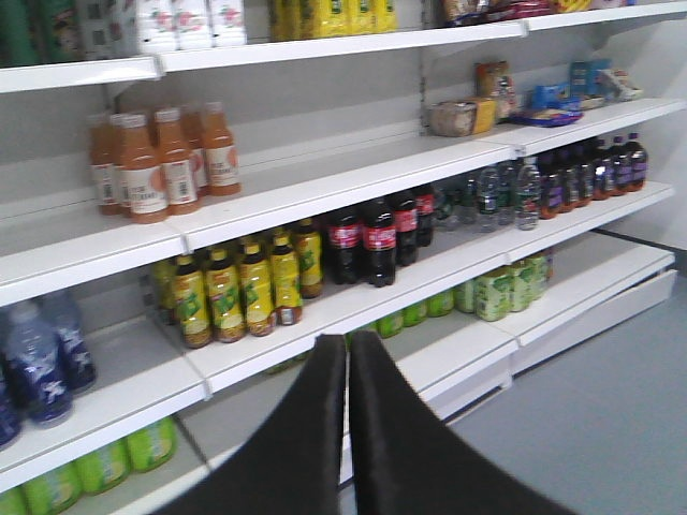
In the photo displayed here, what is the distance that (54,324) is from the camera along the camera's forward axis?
0.947 m

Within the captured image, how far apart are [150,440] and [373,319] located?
21.50 inches

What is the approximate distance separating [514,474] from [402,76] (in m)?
1.107

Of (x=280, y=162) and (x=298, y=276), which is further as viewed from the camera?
(x=280, y=162)

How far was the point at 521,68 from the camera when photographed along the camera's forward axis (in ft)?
6.087

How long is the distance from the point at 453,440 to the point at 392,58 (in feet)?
5.022

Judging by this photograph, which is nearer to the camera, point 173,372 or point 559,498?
point 173,372

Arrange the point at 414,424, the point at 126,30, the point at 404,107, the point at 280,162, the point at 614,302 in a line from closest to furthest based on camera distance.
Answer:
the point at 414,424 < the point at 126,30 < the point at 280,162 < the point at 404,107 < the point at 614,302

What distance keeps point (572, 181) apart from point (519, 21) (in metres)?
0.634

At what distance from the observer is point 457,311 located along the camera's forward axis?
169.6cm

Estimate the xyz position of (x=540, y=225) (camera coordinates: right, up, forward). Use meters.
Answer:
(0.623, 0.048, 1.655)

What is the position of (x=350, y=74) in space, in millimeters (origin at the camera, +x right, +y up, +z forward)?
(28, 451, 1435)

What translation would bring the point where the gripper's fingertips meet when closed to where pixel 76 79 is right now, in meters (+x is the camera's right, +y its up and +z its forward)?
(-0.377, 0.262, 0.647)

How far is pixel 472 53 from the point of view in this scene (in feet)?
5.547

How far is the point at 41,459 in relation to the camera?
2.896ft

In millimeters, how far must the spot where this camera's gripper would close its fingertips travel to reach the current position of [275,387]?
1346

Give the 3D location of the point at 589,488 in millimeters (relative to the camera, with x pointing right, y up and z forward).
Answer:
(585, -581, 1251)

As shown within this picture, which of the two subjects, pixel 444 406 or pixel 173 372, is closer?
pixel 173 372

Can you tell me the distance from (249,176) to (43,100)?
0.453 metres

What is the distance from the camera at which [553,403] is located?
5.019 ft

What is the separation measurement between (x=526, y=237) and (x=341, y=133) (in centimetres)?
62.8

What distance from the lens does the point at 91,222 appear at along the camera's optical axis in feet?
3.396

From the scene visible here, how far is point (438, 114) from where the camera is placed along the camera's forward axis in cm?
159.5

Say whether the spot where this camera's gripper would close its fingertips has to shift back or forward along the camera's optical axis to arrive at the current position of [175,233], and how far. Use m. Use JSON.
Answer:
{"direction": "forward", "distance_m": 0.827}

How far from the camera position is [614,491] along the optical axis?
1237mm

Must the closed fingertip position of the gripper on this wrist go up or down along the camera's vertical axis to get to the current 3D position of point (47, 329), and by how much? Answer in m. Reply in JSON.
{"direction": "down", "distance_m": 0.123}

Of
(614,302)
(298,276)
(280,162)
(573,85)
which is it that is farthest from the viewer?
(573,85)
